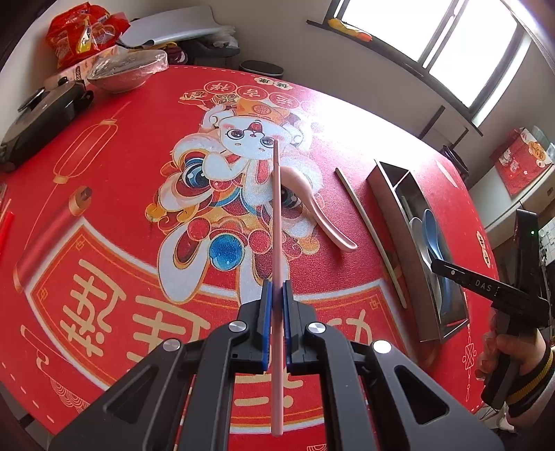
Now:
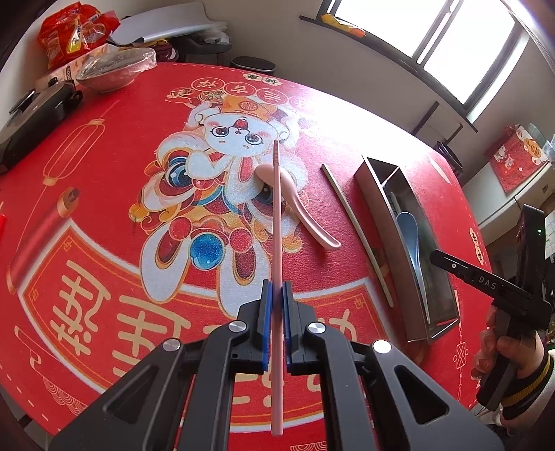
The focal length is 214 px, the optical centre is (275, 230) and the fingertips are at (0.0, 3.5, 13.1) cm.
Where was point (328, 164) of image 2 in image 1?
[341, 168]
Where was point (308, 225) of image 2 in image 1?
[325, 227]
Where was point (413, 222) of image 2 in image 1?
[423, 225]
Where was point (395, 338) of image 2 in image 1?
[408, 339]
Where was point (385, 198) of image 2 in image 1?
[398, 202]
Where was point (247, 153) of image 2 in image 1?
[263, 156]
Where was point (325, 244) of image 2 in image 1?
[342, 246]
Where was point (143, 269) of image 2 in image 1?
[161, 269]
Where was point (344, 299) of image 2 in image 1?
[360, 299]
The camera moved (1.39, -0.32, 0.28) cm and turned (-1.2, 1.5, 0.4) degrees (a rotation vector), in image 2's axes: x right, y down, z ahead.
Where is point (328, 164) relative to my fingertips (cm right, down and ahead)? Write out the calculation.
Same point in image 1: (341, 168)
Lens distortion: small
Without the rotation = (341, 168) rotated by (1.2, -1.5, -0.4) degrees = (335, 163)
Shift in x = 335 - 328 = 7 px, too small to triangulate
Depth by eye ≈ 32.1 cm
Right of the camera ≈ 8.3 cm
Down from the camera ≈ -10.4 cm
From the fingertips = (right, down, depth) - fingertips = (8.3, -10.4, 32.1) - (0.0, 3.5, 13.1) = (8.3, -13.9, 19.0) cm
Would the fingertips close on that exact spot? no
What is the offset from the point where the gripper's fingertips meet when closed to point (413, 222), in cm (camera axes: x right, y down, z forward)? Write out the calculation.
Same point in image 1: (423, 225)
Lens distortion: too large to triangulate
Depth by eye ≈ 26.0 cm
Right of the camera ≈ 19.7 cm
Down from the camera ≈ -1.2 cm
From the fingertips = (right, down, depth) - fingertips = (19.7, -1.2, 26.0) - (0.0, 3.5, 13.1) = (19.7, -4.7, 12.9) cm
Would the fingertips close on that exact spot? no
